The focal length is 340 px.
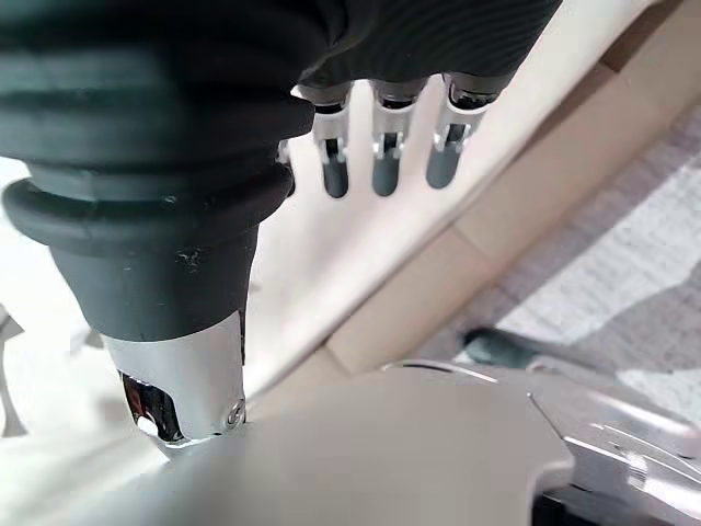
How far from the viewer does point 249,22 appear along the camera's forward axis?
4.6cm

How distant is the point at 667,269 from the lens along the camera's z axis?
58.3 centimetres

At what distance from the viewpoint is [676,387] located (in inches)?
22.94

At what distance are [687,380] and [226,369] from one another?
31.96 inches

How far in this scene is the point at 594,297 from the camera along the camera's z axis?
1.947 ft

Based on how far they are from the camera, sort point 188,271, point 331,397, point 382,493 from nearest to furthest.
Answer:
point 188,271 → point 382,493 → point 331,397

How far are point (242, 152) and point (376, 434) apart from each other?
9.1cm

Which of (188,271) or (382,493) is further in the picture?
(382,493)

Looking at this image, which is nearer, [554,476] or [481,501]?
[481,501]

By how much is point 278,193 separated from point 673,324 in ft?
2.59

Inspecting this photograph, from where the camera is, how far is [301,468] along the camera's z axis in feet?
0.28

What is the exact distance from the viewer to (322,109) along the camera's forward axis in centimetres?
12.9

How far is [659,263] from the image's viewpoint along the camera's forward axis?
58.2cm

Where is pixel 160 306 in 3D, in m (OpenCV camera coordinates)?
(-0.031, 0.005, 0.061)

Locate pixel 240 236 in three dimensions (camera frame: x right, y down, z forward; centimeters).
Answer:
(-1.7, -0.8, 6.2)

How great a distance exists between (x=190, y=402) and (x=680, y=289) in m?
0.80

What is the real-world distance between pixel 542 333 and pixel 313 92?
0.63 m

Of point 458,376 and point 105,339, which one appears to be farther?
point 458,376

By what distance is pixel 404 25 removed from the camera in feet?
0.25

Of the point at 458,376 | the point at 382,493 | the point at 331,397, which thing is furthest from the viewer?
the point at 458,376

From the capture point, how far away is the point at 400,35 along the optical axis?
0.260ft

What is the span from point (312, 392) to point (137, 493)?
6.4 centimetres

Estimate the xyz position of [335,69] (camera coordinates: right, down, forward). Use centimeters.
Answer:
(0.0, -5.5, 9.1)
